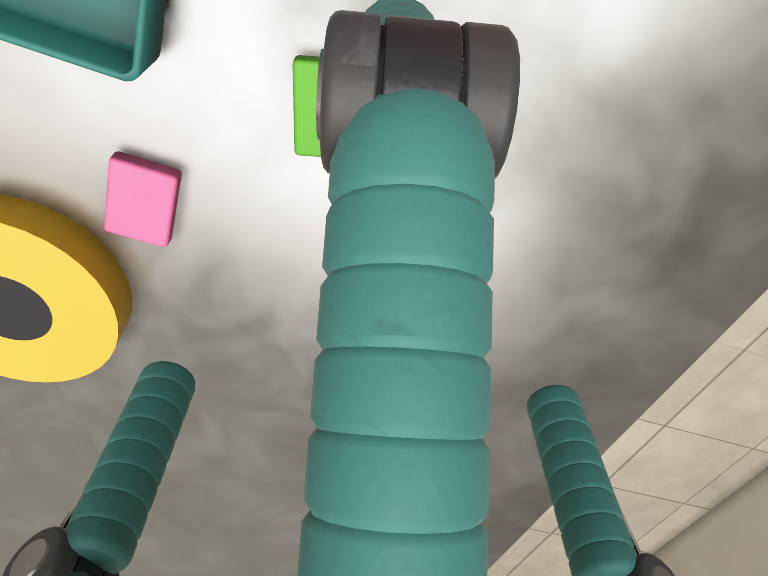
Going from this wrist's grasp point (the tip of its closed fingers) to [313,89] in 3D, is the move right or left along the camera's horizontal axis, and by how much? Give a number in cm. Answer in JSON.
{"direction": "left", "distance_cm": 2.4}

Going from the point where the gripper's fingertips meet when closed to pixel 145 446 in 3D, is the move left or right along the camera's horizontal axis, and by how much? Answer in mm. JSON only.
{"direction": "left", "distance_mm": 49}

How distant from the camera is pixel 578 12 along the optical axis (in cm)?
20.4

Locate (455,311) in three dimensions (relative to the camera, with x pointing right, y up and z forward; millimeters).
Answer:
(5, -2, 40)

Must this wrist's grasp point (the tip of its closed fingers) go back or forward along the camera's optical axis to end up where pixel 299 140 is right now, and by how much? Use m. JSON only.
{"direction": "forward", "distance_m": 0.094}

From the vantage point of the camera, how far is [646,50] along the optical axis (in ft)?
0.70

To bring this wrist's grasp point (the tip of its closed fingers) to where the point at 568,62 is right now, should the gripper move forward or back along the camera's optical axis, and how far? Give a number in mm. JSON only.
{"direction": "forward", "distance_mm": 84}

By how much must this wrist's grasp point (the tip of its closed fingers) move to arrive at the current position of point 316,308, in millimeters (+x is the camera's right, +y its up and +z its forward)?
(-32, -7, 160)

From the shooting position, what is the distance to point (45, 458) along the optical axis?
1.211ft

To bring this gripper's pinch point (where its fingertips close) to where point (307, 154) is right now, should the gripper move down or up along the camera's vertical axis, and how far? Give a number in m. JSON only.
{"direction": "up", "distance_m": 0.057}

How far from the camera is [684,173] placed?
0.801ft

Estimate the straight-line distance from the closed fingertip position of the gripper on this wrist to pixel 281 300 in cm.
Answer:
16.4

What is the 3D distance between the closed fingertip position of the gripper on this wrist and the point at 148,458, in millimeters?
59

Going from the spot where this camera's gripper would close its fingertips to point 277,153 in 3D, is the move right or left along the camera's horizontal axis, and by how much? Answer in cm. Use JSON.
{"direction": "left", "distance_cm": 4.2}

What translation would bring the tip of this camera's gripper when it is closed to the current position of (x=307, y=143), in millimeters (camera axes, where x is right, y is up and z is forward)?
(-28, 61, 95)

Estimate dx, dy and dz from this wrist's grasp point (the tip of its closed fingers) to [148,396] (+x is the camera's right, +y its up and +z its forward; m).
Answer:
(-0.052, -0.022, 0.001)

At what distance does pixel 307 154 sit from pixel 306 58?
0.121 feet

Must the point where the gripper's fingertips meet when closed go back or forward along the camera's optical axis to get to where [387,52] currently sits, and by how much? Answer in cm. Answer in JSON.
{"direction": "back", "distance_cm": 8.7}

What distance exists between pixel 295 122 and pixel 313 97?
0.01 metres
